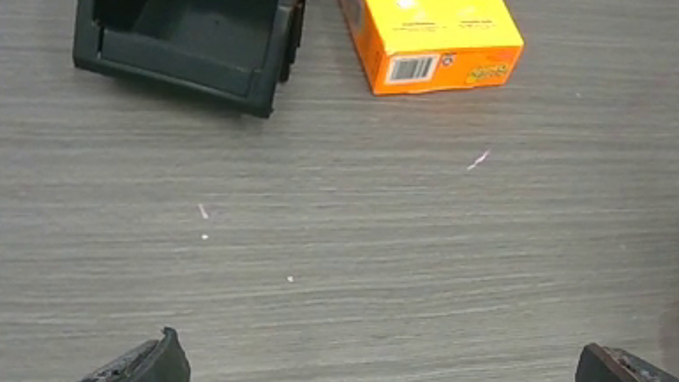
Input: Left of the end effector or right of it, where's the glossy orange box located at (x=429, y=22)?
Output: right
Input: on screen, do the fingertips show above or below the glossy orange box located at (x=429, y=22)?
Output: below
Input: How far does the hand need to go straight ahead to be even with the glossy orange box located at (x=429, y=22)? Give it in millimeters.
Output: 344
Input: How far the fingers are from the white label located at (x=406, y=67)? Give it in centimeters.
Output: 35
